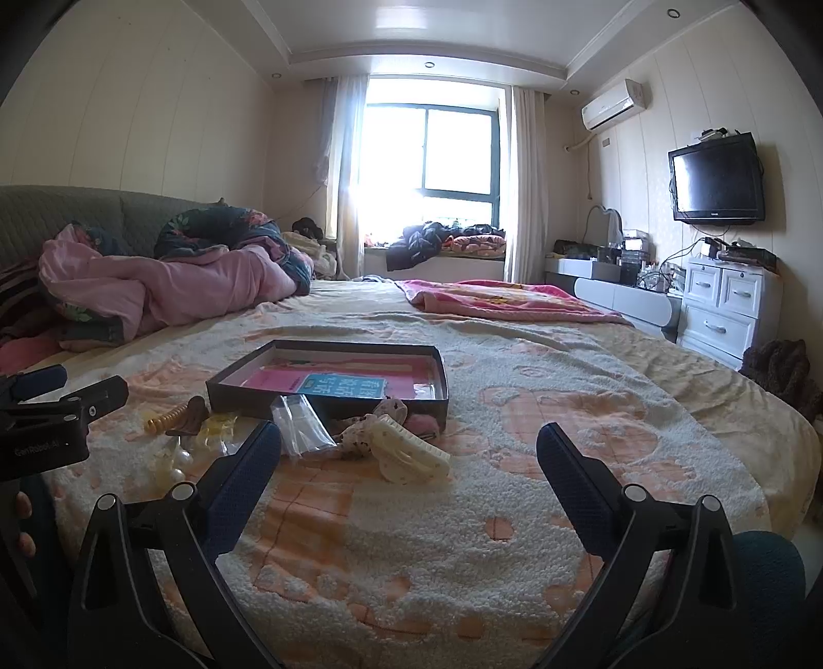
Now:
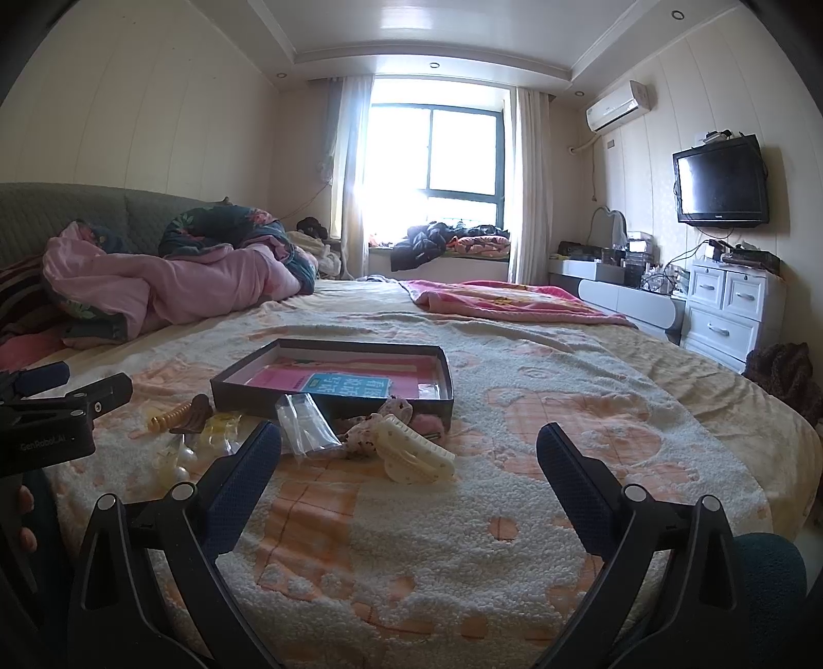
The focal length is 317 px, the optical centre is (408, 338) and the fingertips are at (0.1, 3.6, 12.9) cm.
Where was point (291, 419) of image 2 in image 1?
[286, 420]
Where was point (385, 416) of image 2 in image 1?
[380, 417]
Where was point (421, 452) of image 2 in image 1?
[416, 452]
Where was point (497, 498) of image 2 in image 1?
[493, 497]
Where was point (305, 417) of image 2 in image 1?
[300, 418]
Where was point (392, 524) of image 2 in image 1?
[387, 524]
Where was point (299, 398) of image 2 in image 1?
[294, 399]
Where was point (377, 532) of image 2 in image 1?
[372, 533]
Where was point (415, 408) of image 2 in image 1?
[410, 408]
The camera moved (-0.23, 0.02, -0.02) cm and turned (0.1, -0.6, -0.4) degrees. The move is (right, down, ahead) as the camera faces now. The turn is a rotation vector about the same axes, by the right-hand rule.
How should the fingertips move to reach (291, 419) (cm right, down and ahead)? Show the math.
In image 1: (286, 420)
Lens distortion: small
With the camera's turn undone = (286, 420) rotated by (-0.1, 0.6, 0.4) degrees = (289, 419)
Shift in x = 289 - 291 = -2 px, too small to triangulate
Depth ≈ 27.7 cm
Right of the camera ≈ -10.9 cm
Down from the camera ≈ 7.6 cm
From the fingertips = (right, down, depth) - fingertips = (-10.9, 7.6, 27.7) - (0.1, 3.6, 12.9) = (-11.0, 4.0, 14.8) cm
Between the fingers? no
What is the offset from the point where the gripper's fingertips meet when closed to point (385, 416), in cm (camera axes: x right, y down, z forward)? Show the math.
In image 1: (380, 417)
Lens distortion: small
With the camera's turn undone = (380, 417) rotated by (-0.1, 0.6, 0.4) degrees = (383, 417)
Shift in x = 383 - 385 = -2 px, too small to triangulate
Depth ≈ 27.1 cm
Right of the camera = (x - centre x) * depth / focal length = (385 - 408) * 27.1 / 317 = -2.0 cm
Down from the camera = (y - centre y) * depth / focal length = (416 - 338) * 27.1 / 317 = 6.7 cm
From the fingertips = (right, down, depth) - fingertips = (-2.0, 6.7, 27.1) - (0.1, 3.6, 12.9) = (-2.1, 3.1, 14.2) cm
Between the fingers? no
